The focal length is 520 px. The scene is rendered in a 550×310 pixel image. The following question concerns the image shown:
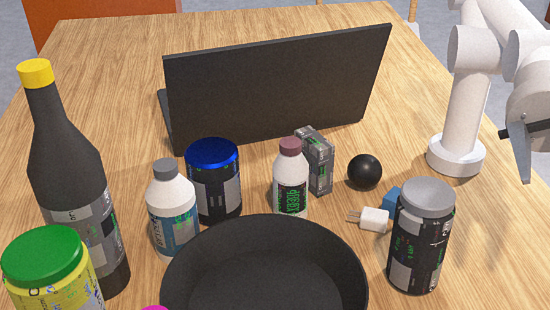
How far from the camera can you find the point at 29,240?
529 mm

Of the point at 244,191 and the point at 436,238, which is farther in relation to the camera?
the point at 244,191

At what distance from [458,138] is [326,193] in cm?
22.2

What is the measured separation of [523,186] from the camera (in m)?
0.805

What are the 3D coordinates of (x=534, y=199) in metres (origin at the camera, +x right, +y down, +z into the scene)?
(0.390, 0.067, 0.779)

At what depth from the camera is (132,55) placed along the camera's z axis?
3.999 ft

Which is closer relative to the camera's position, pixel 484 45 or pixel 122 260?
pixel 122 260

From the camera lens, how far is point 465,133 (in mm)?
793

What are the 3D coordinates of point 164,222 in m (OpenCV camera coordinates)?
(-0.137, 0.084, 0.641)

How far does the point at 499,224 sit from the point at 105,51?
946 mm

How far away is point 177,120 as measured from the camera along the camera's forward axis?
0.809 m

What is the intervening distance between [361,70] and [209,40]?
0.547 meters

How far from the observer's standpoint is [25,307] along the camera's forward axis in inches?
20.00

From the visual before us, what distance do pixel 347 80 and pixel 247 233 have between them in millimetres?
321

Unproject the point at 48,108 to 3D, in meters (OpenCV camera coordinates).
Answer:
(-0.220, -0.045, 0.505)

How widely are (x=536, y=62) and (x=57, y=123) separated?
1.741 ft

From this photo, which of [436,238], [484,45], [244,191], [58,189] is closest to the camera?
[58,189]

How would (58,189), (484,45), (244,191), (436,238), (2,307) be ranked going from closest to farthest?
1. (58,189)
2. (436,238)
3. (2,307)
4. (484,45)
5. (244,191)

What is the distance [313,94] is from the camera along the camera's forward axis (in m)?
0.860

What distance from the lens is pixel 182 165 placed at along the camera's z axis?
86.4cm

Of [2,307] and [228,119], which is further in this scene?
[228,119]

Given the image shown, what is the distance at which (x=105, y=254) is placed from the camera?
604 mm

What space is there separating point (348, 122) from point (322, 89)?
12.1cm
